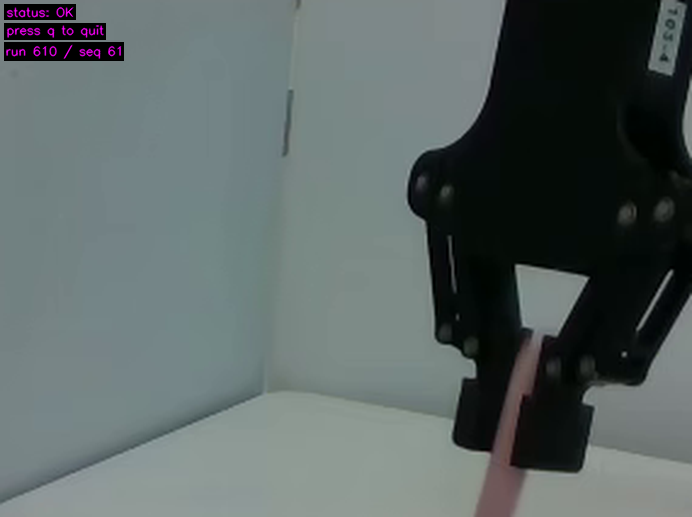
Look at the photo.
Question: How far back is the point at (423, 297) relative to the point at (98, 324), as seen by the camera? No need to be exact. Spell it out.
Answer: eighteen centimetres

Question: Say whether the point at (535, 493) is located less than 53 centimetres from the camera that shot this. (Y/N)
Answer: N

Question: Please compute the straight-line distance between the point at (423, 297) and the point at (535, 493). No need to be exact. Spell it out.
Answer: eighteen centimetres

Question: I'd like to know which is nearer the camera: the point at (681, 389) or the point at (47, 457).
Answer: the point at (47, 457)

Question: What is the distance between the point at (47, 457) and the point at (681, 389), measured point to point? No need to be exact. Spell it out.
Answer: thirty-nine centimetres

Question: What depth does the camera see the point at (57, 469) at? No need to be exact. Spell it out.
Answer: seventy-six centimetres

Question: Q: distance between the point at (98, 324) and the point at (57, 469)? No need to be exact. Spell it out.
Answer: eight centimetres

